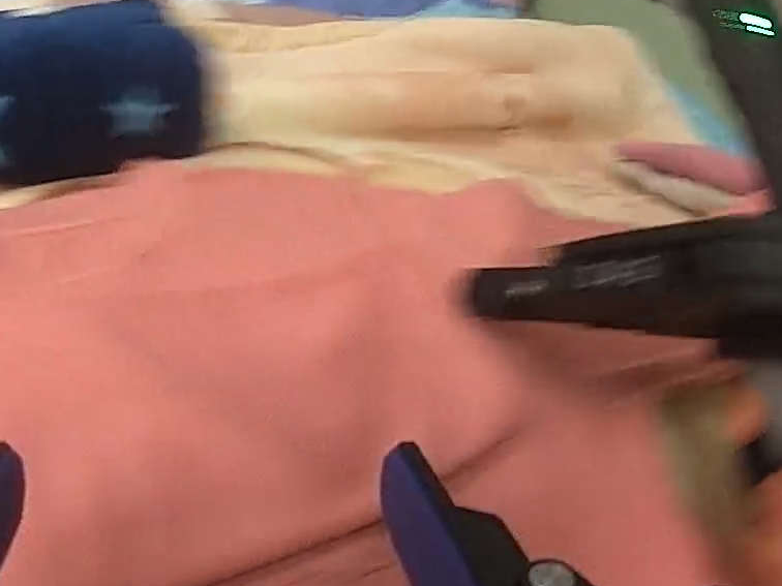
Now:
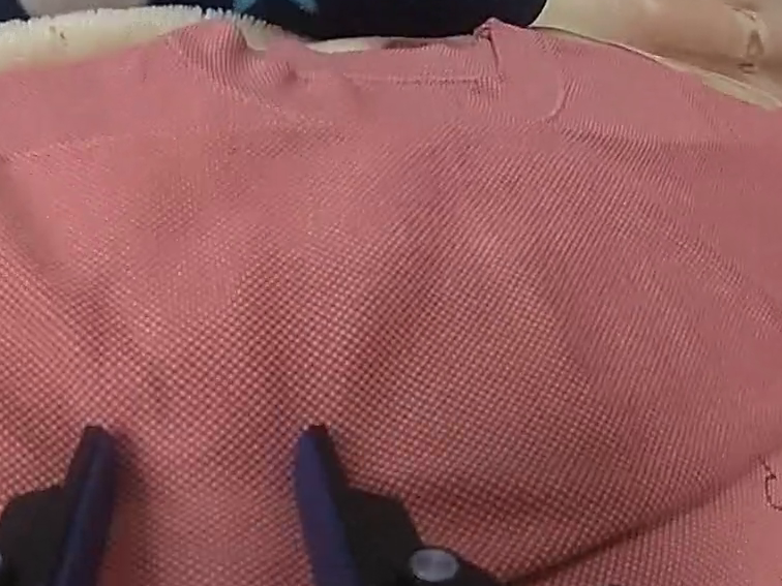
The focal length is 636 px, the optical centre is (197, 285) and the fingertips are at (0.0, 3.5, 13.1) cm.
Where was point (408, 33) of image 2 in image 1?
[76, 177]
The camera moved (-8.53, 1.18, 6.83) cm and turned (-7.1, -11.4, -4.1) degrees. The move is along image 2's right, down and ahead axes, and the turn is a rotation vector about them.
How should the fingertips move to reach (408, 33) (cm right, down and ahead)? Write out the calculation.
Match in image 1: (76, 177)
Lens distortion: too large to triangulate
Depth by eye ≈ 24.9 cm
Right of the camera ≈ 9.1 cm
Down from the camera ≈ -10.9 cm
From the fingertips = (right, down, depth) − fingertips = (9.1, -10.9, 24.9) − (0.0, 3.5, 13.1) = (9.1, -14.4, 11.8) cm
Between the fingers? no
